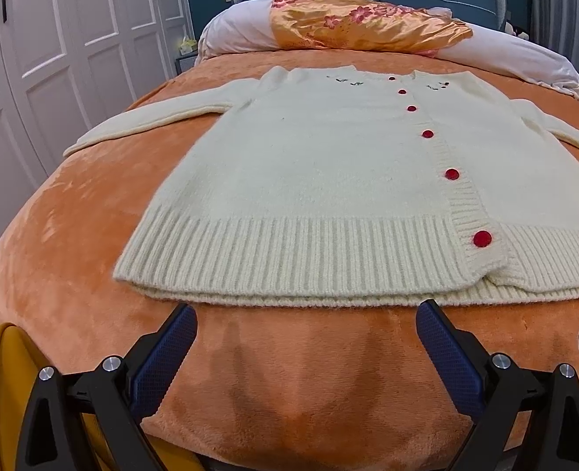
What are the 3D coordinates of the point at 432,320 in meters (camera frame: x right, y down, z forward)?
(0.054, 0.033, 0.091)

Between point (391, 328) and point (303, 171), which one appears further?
point (303, 171)

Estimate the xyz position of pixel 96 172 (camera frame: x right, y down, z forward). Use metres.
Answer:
(-0.269, -0.084, 0.300)

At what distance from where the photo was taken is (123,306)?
5.96 inches

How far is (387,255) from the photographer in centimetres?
15.0

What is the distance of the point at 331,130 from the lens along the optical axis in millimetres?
275

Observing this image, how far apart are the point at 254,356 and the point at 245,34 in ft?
3.622

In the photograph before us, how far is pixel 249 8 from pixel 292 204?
1.045m

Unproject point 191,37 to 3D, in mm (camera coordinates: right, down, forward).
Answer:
(-793, -1525, 1613)

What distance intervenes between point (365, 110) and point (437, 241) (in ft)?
0.754

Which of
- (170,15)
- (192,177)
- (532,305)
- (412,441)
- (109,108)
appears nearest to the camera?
(412,441)

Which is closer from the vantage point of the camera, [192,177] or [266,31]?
[192,177]

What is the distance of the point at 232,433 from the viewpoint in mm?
101

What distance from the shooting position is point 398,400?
0.103 m

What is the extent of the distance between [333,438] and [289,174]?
0.188m

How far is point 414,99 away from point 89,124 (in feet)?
4.320

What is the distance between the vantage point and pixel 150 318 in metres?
0.144

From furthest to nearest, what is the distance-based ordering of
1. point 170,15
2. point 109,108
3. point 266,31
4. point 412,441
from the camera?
point 170,15
point 109,108
point 266,31
point 412,441

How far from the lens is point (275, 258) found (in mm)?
157

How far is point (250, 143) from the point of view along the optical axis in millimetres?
268

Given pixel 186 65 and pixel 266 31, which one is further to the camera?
pixel 186 65

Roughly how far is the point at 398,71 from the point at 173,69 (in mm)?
1683

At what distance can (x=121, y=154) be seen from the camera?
1.073 feet
